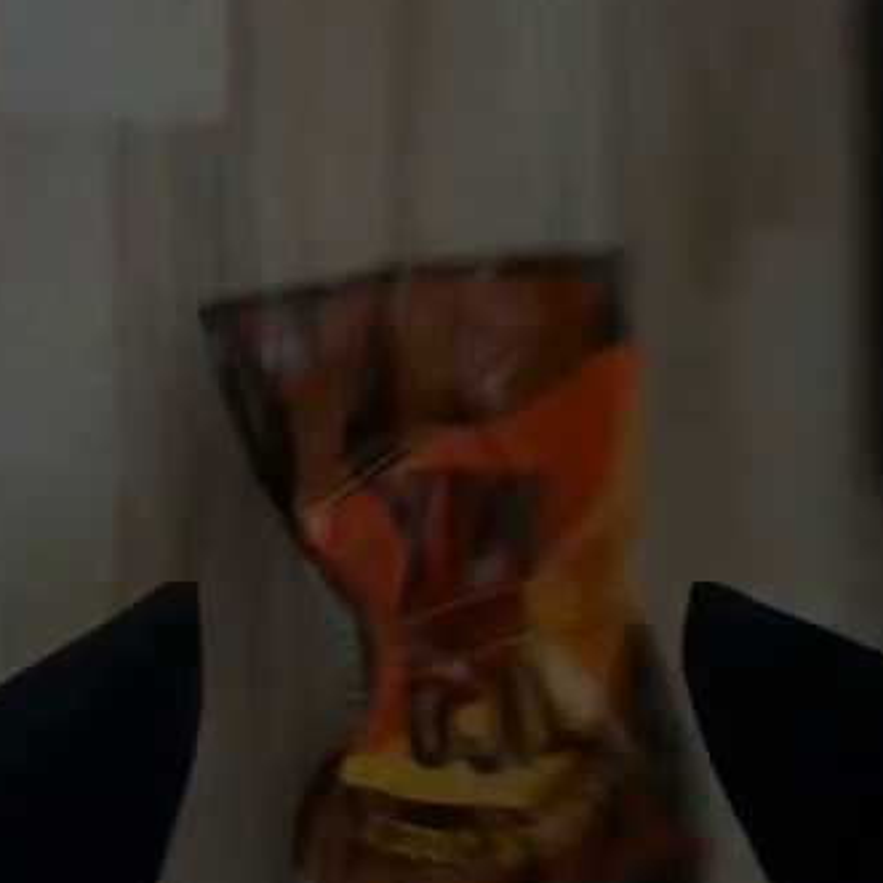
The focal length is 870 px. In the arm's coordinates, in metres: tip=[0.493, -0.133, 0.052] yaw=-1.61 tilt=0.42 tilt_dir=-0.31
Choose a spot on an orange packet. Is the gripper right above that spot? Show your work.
Orange packet: pixel (473, 585)
Spot straight below the gripper: (408, 589)
Offset right in the picture ≈ 0.012 m
Offset up in the picture ≈ 0.000 m
Picture right, in the arm's axes = (cos(yaw), sin(yaw)) = (cos(-1.61), sin(-1.61)) = (-0.039, -0.999)
Picture up, in the arm's axes = (-sin(yaw), cos(yaw)) = (0.999, -0.039)
Move = offset right × picture right + offset up × picture up = 0.012 × (-0.039, -0.999) + 0.000 × (0.999, -0.039) = (0.000, -0.012) m
Target = tip + move = (0.493, -0.133) + (0.000, -0.012) = (0.493, -0.145) m
Length of the move = √(0.000² + (-0.012)²) = 0.012 m
Lined up (within 0.02 m)? 0.012 < 0.02, so yes
